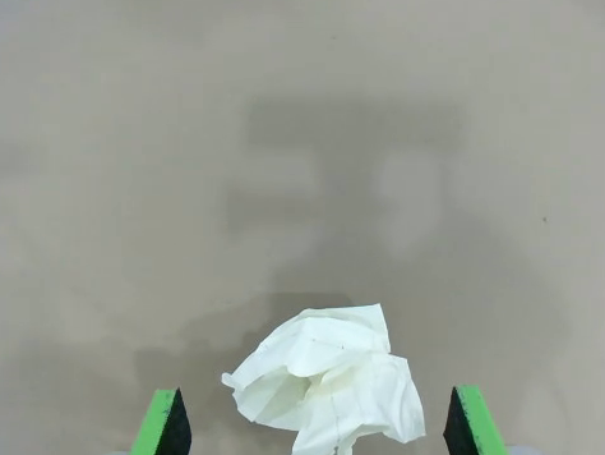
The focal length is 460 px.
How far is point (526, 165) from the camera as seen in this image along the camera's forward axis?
0.526 feet

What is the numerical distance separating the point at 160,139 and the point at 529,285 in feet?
0.49

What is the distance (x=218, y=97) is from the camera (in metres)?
0.17

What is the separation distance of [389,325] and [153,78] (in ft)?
0.43

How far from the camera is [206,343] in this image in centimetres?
17.0

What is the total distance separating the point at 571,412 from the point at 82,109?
9.38 inches

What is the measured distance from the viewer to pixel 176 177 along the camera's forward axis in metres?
0.17

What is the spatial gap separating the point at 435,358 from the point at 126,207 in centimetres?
13.1

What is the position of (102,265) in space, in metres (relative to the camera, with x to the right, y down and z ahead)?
(-0.079, 0.014, 0.172)

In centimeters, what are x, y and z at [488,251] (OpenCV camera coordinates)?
(6.9, 0.8, 16.2)

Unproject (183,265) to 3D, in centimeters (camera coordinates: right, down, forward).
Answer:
(-4.5, 1.4, 17.0)

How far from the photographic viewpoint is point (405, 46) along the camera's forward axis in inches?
6.39

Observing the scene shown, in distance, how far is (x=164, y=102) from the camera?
0.17 metres

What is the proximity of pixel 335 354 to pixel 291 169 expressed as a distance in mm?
67

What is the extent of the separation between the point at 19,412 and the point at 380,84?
212mm

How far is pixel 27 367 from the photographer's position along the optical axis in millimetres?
176

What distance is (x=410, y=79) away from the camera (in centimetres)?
16.3

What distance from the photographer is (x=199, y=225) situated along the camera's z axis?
0.17 m
